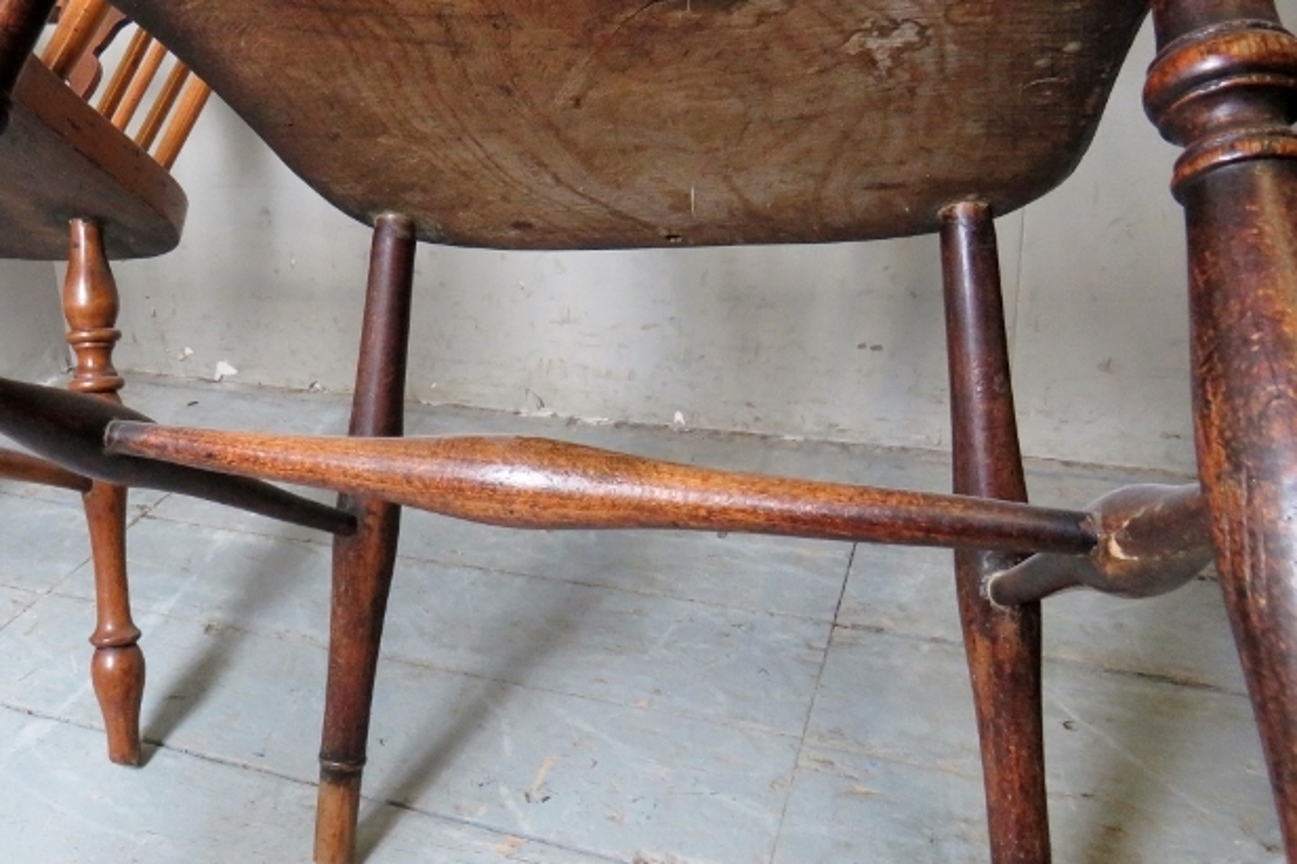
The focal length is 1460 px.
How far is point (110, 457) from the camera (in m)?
0.684
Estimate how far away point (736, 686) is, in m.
1.000
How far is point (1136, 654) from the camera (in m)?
1.003
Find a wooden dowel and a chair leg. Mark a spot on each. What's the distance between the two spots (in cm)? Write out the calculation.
Wooden dowel: at (602, 490), depth ≈ 57.0 cm
Chair leg: at (364, 543), depth ≈ 83.1 cm
Gap across the image ≈ 12.3 cm
Depth gap = 83.1 - 57.0 = 26.1 cm
Total distance = √(gap across the image² + depth gap²) = √(12.3² + 26.1²) = 28.9 cm
